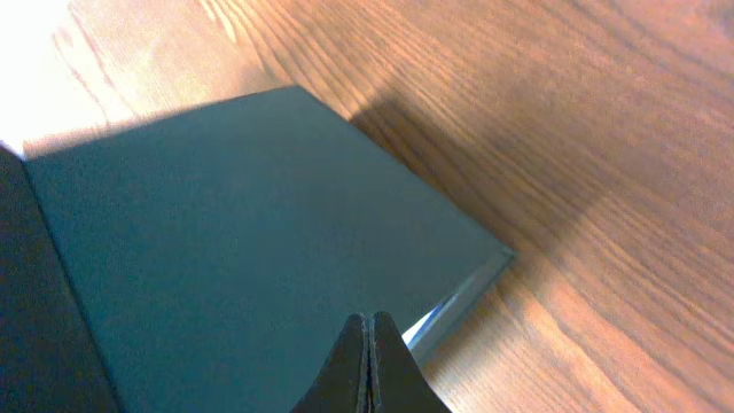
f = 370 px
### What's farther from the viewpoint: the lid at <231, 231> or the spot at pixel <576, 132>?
the spot at pixel <576, 132>

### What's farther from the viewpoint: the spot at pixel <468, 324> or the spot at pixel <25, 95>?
the spot at pixel <25, 95>

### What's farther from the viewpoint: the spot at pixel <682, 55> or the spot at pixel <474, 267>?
the spot at pixel <682, 55>

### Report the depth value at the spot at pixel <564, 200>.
26.7 cm

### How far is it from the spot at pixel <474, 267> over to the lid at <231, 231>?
13.3 cm

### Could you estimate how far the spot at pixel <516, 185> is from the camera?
28.4 cm

